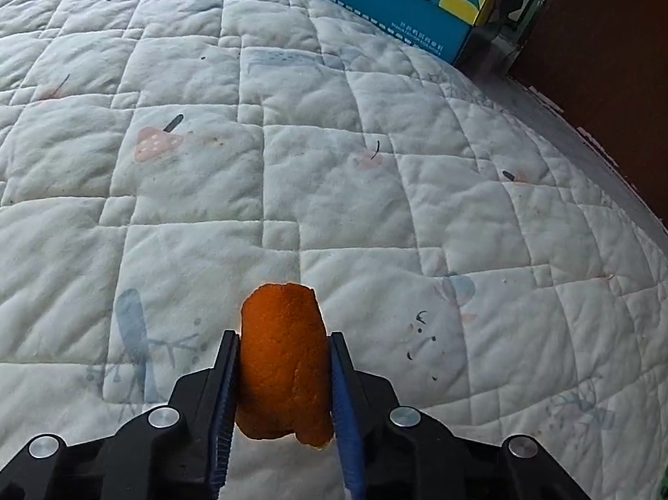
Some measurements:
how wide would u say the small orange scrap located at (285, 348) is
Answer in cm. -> 2.4 cm
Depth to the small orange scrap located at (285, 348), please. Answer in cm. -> 10.3 cm
